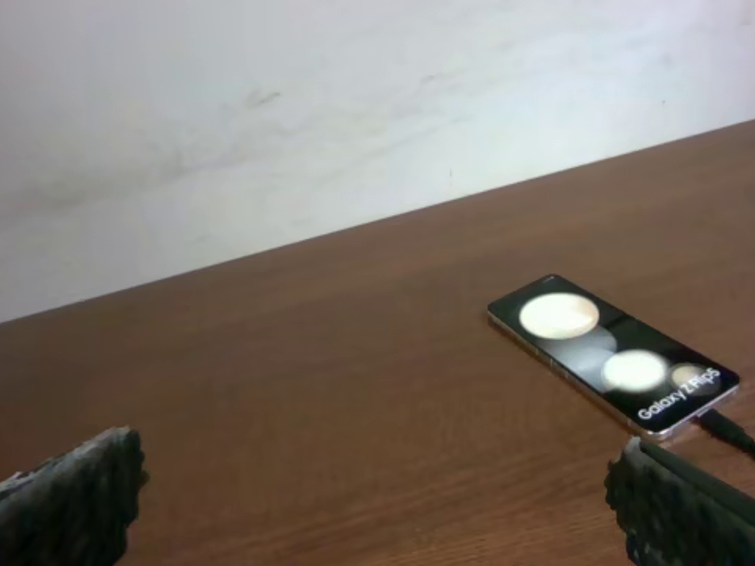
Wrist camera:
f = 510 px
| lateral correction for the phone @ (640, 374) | right by 15.6 cm |
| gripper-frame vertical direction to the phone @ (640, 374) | down |
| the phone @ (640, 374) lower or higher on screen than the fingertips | higher |
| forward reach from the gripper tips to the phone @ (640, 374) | 18.7 cm |
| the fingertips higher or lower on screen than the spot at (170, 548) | higher |
